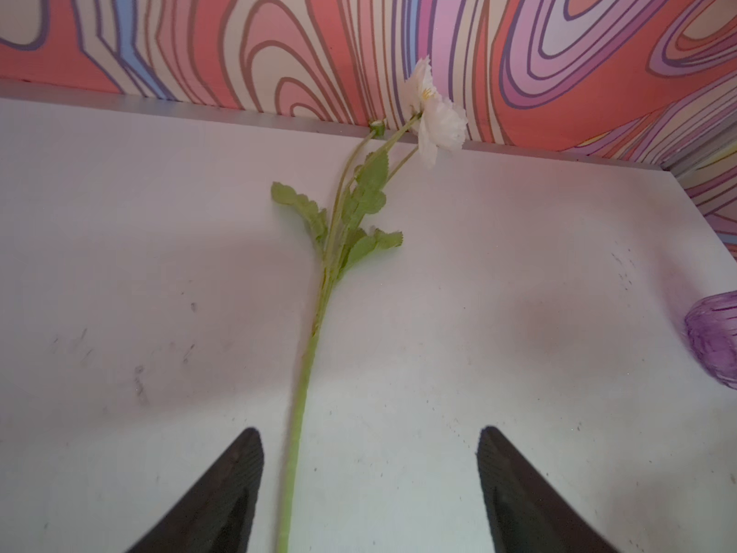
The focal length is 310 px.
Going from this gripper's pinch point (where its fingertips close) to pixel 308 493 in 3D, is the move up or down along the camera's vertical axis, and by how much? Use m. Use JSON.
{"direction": "down", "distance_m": 0.071}

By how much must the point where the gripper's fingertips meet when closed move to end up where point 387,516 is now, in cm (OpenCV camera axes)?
(1.2, 8.9, 9.8)

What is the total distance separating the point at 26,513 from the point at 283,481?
11.6 centimetres

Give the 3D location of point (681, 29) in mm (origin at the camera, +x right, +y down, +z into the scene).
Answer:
(370, -274, 359)

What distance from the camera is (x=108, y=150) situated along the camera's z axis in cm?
23.6

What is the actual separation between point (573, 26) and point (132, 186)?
0.45 metres

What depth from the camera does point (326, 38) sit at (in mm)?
281

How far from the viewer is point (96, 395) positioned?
0.17m

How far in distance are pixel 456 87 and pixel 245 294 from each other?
12.46 inches

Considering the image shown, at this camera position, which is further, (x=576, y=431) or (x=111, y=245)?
(x=576, y=431)

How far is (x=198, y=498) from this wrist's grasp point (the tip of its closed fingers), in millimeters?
45

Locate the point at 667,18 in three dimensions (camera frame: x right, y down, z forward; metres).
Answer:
(0.338, -0.273, 0.343)

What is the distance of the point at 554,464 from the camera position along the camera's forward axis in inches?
9.61

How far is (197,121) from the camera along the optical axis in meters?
0.27

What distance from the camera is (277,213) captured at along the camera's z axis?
0.850 feet

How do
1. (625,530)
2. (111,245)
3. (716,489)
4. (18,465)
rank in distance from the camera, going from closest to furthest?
(18,465) → (111,245) → (625,530) → (716,489)

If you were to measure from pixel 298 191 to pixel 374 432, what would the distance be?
192 millimetres

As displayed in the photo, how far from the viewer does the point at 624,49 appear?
0.36 m

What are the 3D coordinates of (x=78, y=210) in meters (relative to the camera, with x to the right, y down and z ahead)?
(-0.196, -0.042, 0.210)

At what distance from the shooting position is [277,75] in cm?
29.7

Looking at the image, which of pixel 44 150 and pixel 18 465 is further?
pixel 44 150

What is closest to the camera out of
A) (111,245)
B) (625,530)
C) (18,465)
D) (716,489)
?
(18,465)

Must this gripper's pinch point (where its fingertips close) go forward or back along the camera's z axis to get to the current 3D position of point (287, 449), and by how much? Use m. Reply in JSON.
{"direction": "forward", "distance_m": 0.096}

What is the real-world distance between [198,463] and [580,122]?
0.58m

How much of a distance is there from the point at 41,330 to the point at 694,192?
929 millimetres

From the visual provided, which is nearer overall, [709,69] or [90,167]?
[90,167]

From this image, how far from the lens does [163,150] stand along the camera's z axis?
0.25 metres
